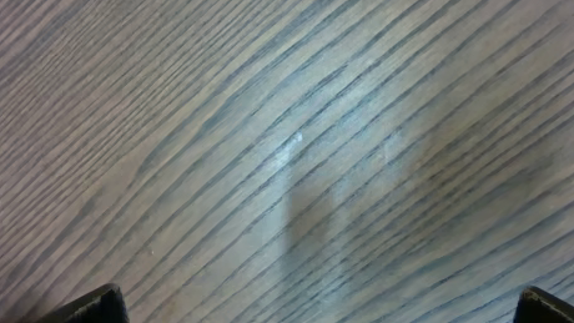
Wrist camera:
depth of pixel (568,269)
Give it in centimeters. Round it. About 17 cm.
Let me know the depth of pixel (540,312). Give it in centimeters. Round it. Its depth is about 8 cm.
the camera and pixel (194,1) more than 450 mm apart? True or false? false
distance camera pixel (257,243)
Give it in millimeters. Estimated at 201 mm.
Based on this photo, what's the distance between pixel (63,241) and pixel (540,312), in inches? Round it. ~9 in
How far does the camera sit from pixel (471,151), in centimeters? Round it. It's 17 cm away.
